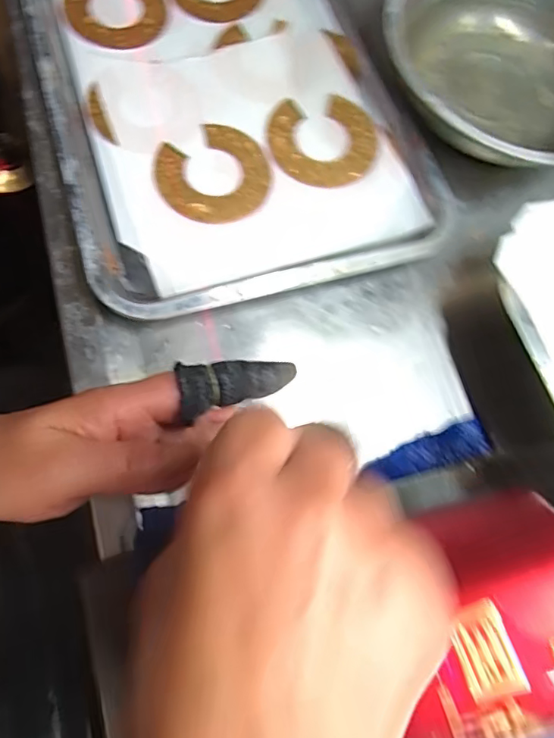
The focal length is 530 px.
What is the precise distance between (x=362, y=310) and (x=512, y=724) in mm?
230

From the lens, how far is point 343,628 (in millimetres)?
143

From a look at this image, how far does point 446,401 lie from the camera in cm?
37.1

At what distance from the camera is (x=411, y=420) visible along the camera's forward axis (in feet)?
1.185

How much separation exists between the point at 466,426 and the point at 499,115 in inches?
10.16

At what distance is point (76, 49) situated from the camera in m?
0.364

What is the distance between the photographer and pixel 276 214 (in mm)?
367

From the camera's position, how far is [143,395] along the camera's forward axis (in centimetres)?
23.0

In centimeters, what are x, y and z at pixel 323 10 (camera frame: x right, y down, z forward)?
(4.0, -31.0, 43.4)

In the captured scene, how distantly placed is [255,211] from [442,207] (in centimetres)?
13.4

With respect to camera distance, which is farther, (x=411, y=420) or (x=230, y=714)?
(x=411, y=420)

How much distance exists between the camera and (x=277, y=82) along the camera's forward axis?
1.301 ft

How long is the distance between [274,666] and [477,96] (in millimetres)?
444

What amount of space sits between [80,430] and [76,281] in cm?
14.0

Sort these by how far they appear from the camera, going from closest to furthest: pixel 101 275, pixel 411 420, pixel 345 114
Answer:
pixel 101 275, pixel 411 420, pixel 345 114

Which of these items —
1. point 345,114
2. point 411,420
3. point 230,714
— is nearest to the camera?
point 230,714

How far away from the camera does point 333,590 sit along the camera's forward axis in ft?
0.471

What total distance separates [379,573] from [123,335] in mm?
227

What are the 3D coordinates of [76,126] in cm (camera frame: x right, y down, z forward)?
(-14.0, -17.0, 33.9)

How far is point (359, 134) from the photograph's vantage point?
0.399 meters

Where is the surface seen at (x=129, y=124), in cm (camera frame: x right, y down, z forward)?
(-11.0, -18.3, 36.6)

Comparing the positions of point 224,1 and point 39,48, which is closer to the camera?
point 39,48

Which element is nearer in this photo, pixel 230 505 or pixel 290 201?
pixel 230 505
